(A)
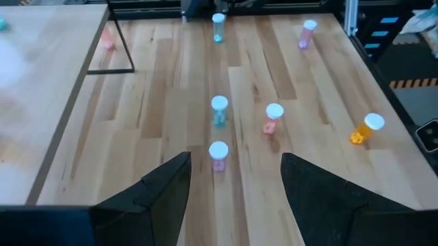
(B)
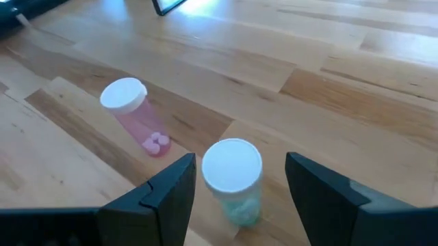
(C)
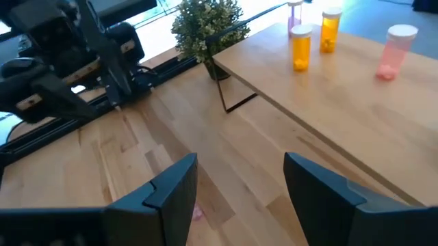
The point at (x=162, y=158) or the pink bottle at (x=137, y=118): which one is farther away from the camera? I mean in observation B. point at (x=162, y=158)
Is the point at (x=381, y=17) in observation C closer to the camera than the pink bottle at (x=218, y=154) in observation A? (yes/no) no
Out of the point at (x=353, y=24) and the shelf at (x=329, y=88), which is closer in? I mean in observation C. shelf at (x=329, y=88)
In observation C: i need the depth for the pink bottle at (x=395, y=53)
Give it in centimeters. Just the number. 25.6
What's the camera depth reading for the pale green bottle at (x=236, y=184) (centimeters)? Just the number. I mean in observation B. 9.1
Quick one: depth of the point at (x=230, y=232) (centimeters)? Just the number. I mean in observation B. 13.6
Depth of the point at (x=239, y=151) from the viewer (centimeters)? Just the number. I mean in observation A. 37.8
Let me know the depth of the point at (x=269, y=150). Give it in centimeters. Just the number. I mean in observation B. 16.7
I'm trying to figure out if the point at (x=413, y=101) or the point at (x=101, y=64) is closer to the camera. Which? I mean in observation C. point at (x=413, y=101)
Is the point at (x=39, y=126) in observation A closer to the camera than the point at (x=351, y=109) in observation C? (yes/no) yes
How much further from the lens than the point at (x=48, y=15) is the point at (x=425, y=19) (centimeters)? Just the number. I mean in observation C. 174.9
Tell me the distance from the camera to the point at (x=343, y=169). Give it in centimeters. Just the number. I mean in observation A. 36.2
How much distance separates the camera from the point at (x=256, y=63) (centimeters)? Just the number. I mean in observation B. 23.2
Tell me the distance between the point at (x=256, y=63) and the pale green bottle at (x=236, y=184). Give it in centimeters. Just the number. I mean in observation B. 16.9
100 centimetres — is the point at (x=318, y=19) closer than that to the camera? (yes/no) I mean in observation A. yes
